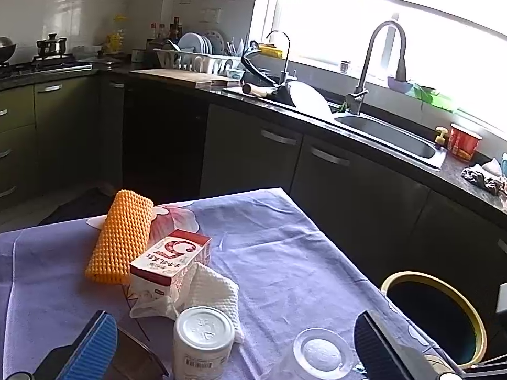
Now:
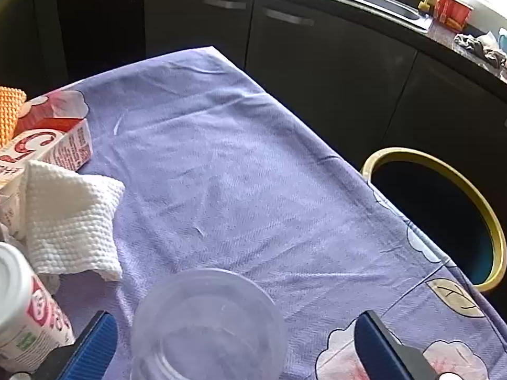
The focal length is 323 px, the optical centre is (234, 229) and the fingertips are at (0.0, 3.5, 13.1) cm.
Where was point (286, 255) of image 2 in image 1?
[335, 337]
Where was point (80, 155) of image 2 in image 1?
[205, 261]
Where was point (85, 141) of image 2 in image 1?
[208, 252]
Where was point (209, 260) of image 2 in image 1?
[292, 337]
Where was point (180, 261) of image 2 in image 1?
[275, 336]
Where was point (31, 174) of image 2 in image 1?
[198, 271]
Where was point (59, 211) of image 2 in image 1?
[210, 296]
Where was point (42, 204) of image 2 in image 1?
[201, 291]
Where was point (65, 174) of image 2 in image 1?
[216, 275]
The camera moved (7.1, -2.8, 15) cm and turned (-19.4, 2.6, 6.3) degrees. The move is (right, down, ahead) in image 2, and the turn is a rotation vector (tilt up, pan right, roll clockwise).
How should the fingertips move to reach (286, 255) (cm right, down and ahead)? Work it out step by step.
In image 1: (335, 337)
Lens distortion: too large to triangulate
Depth by eye ≈ 22.4 cm
Right of the camera = (x - centre x) * depth / focal length = (286 - 234) * 22.4 / 323 = 3.6 cm
Down from the camera = (y - centre y) * depth / focal length = (255 - 229) * 22.4 / 323 = 1.8 cm
From the fingertips = (right, down, depth) - fingertips = (3.6, 1.8, 22.4) - (0.0, 3.5, 13.1) = (3.6, -1.7, 9.3) cm
Between the fingers? no
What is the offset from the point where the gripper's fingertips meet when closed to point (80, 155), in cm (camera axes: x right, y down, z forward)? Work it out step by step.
In image 1: (205, 261)
Lens distortion: too large to triangulate
Depth by eye ≈ 24.4 cm
Right of the camera ≈ -12.9 cm
Down from the camera ≈ -6.3 cm
From the fingertips = (right, down, depth) - fingertips = (-12.9, -6.3, 24.4) - (0.0, 3.5, 13.1) = (-12.9, -9.8, 11.3) cm
Between the fingers? no
